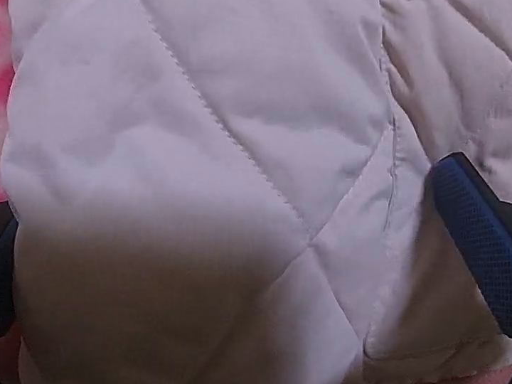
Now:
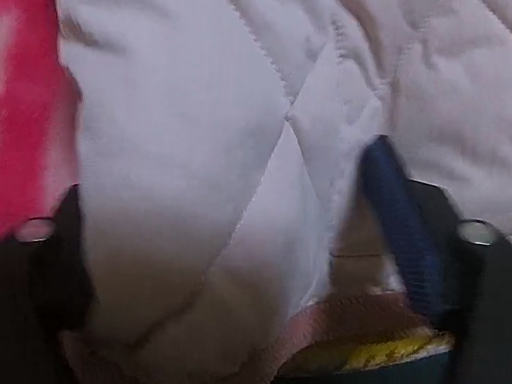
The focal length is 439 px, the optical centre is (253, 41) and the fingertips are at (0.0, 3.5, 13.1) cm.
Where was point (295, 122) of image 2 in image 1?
[320, 246]
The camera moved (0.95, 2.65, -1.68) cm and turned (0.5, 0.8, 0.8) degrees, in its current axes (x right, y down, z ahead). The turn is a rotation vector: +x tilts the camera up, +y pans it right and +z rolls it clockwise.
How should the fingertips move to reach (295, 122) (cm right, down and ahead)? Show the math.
In image 1: (320, 246)
Lens distortion: too large to triangulate
Depth by eye: about 9.4 cm
Right of the camera = (x - centre x) * depth / focal length = (295 - 253) * 9.4 / 439 = 0.9 cm
Down from the camera = (y - centre y) * depth / focal length = (122 - 41) * 9.4 / 439 = 1.7 cm
Offset = (right, down, depth) - fingertips = (0.9, 1.7, 9.4) - (0.0, 3.5, 13.1) = (0.9, -1.8, -3.7) cm
Between the fingers? no
